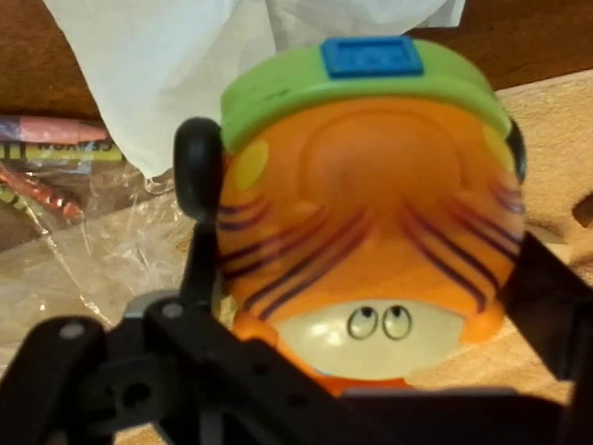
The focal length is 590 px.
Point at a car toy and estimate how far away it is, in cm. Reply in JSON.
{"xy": [371, 205], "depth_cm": 12.7}
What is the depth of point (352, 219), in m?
0.127
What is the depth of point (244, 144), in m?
0.145
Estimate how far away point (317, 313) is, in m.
0.129
